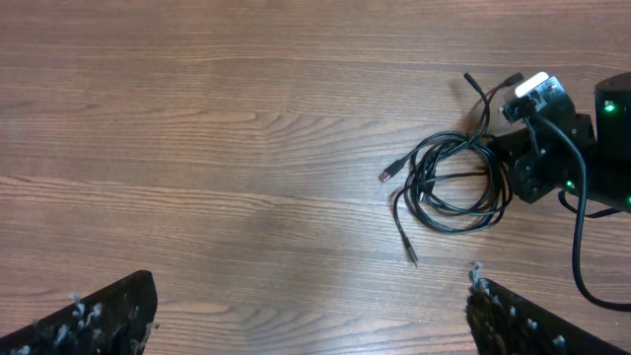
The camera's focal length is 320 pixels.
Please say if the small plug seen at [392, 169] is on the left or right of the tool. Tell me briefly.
My answer: right.

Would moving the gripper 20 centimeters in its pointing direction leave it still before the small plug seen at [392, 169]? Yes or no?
Yes.

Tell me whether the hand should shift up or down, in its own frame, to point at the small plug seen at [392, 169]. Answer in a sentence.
Go down.

